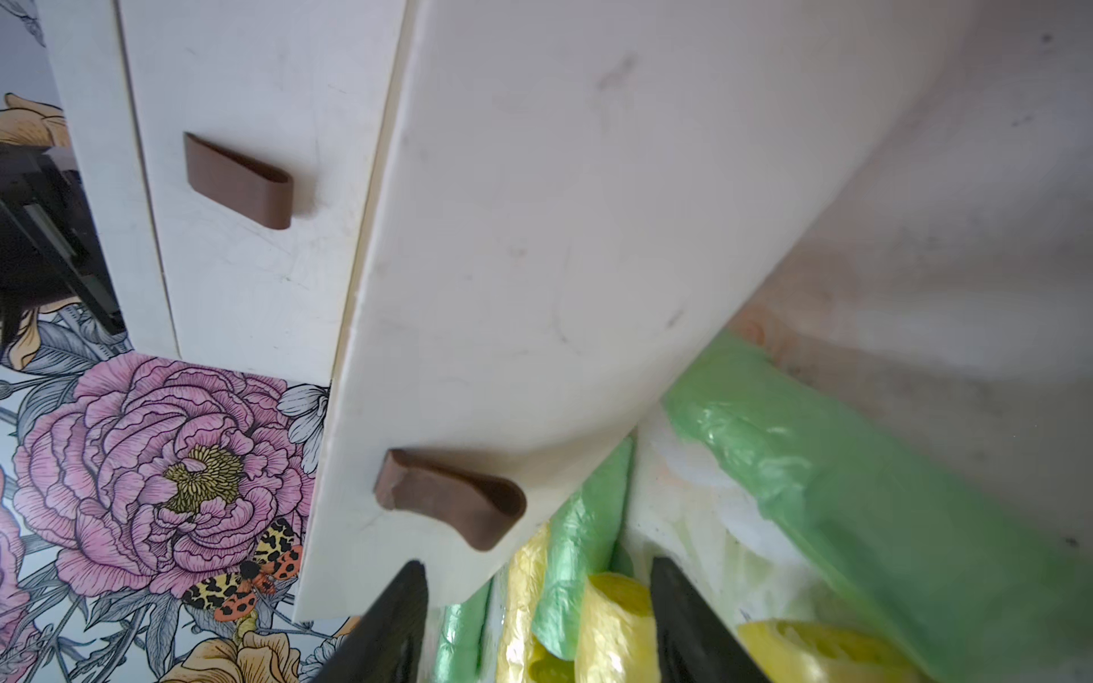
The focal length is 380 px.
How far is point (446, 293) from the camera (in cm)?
7.1
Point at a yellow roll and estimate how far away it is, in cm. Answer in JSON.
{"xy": [616, 641], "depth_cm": 16.0}
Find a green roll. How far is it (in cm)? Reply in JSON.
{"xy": [586, 522], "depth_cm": 19.6}
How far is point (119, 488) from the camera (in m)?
0.518
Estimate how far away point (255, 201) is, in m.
0.164
